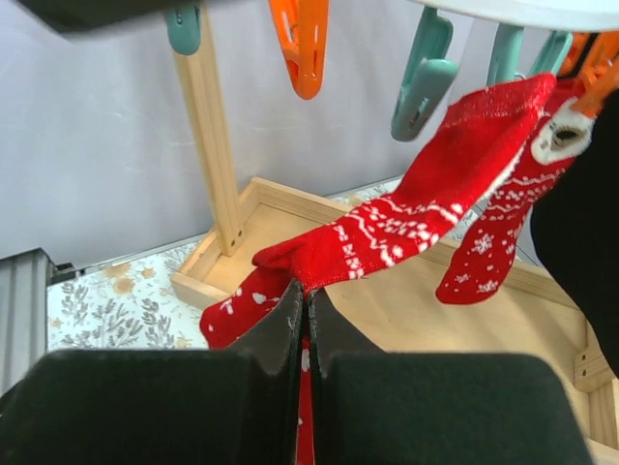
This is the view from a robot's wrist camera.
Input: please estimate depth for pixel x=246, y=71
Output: Maybe 20.6 inches.
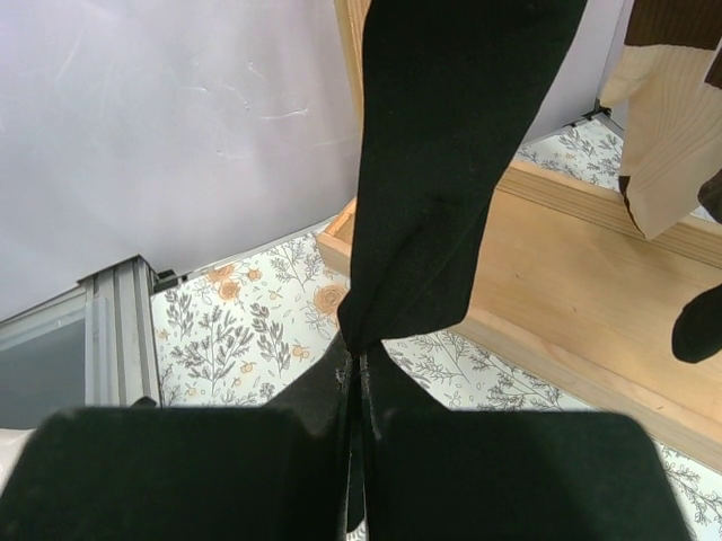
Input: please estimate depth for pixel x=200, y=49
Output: Maybe 18.1 inches.
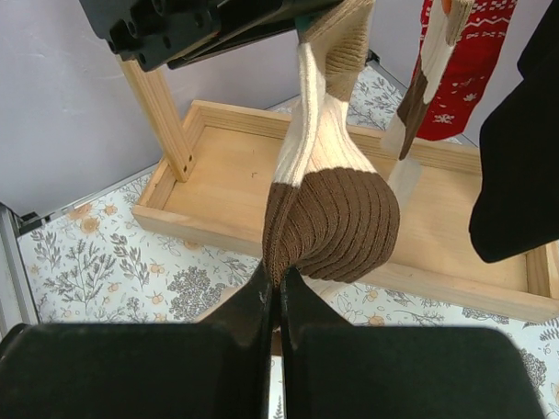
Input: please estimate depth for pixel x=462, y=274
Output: Maybe 19.4 inches.
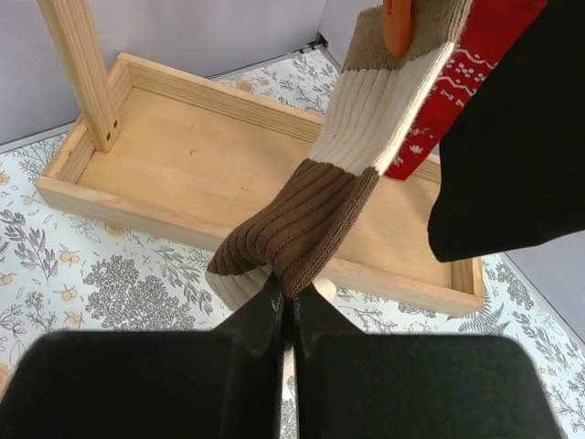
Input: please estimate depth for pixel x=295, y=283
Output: Maybe 4.3 inches.
